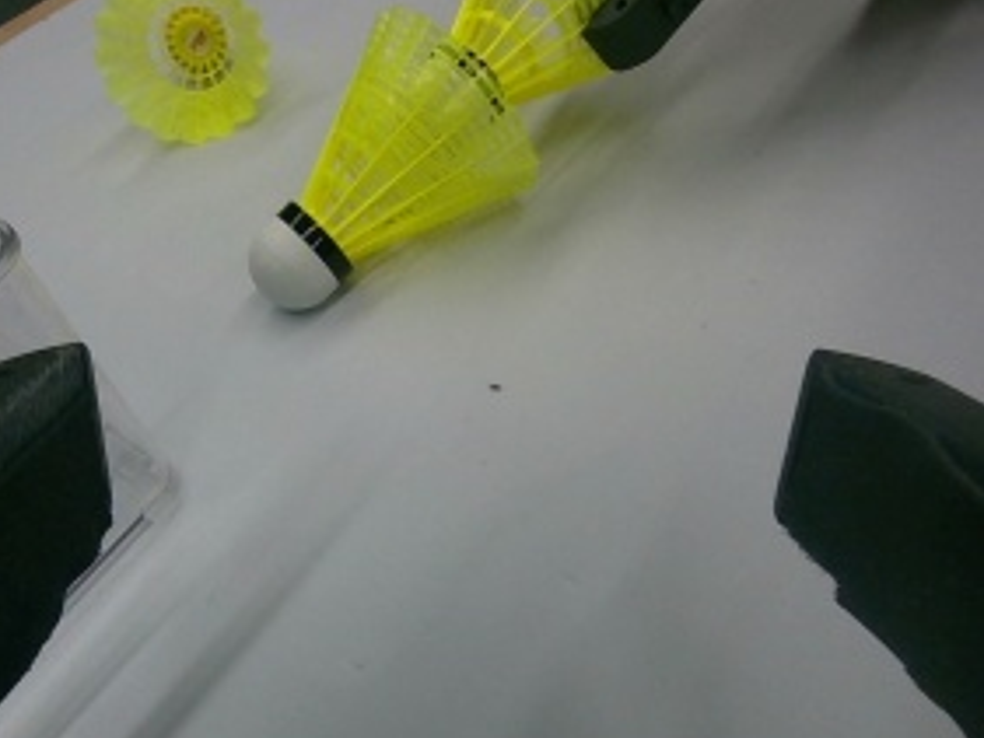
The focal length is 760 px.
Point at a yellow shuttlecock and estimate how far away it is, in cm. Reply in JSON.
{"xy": [180, 43], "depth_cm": 29.4}
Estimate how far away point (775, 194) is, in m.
0.214
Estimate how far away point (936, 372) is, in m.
0.166
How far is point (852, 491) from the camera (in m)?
0.079
